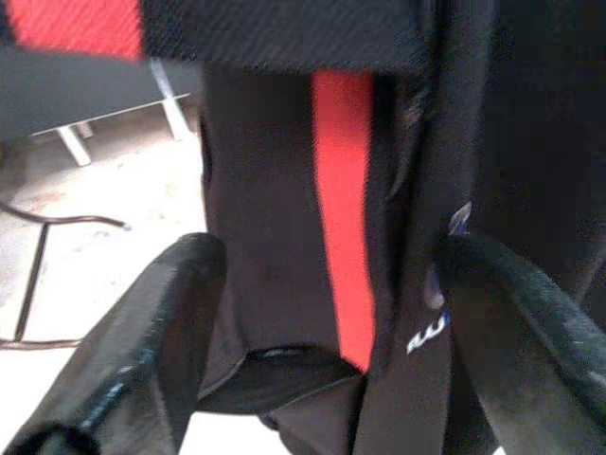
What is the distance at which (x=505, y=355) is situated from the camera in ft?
0.23

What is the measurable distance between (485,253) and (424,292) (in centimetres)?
2.7

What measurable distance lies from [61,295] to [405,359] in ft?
3.49

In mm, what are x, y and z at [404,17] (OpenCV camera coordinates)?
(16, -34, 63)

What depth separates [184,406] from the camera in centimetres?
7.0

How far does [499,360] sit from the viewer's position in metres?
0.07

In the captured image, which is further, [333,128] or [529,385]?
[333,128]

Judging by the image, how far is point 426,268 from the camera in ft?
0.33

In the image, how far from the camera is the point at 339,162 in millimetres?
95

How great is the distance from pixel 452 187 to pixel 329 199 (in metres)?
0.03

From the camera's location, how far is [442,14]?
0.226ft

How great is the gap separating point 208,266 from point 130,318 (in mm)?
24

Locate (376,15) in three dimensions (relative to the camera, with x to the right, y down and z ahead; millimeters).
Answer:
(11, -34, 61)

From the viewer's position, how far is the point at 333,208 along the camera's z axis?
0.10 meters

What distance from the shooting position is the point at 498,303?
0.07 meters

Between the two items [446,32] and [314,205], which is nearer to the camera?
[446,32]

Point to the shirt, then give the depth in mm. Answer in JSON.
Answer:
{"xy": [341, 191], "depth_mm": 98}
